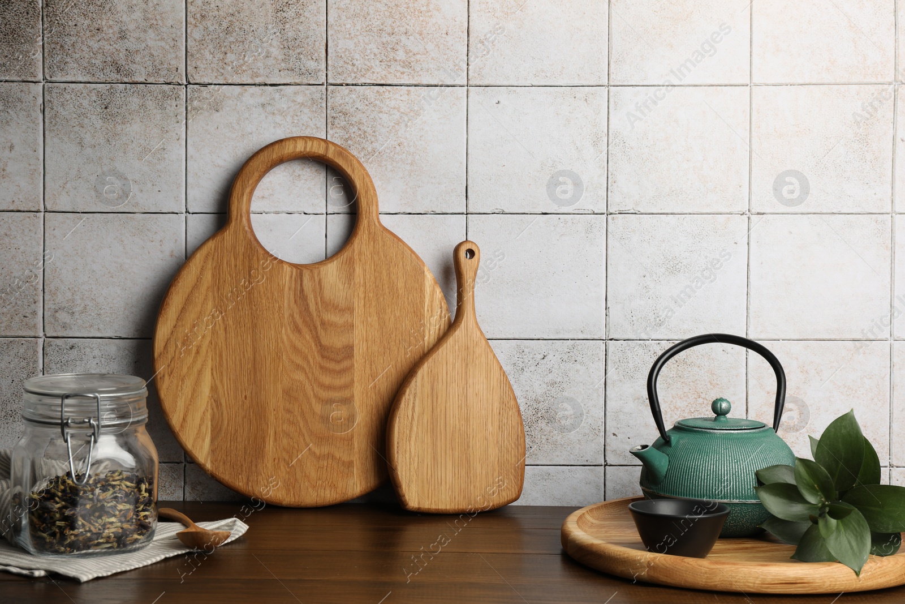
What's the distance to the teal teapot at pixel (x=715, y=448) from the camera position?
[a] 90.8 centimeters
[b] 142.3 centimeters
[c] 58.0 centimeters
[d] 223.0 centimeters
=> a
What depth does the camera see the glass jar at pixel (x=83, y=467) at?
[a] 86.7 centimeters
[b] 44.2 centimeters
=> a
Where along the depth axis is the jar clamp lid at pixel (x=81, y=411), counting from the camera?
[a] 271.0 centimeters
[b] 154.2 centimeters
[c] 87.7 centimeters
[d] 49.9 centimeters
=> c
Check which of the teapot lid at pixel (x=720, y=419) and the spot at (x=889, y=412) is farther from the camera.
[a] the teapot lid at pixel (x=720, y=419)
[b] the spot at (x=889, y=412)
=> b
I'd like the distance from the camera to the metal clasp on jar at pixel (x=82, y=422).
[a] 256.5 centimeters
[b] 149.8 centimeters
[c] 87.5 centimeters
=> c
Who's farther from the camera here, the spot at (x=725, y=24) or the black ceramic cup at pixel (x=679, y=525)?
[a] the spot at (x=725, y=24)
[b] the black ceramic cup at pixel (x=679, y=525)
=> a
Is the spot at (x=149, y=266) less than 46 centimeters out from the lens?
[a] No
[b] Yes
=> a
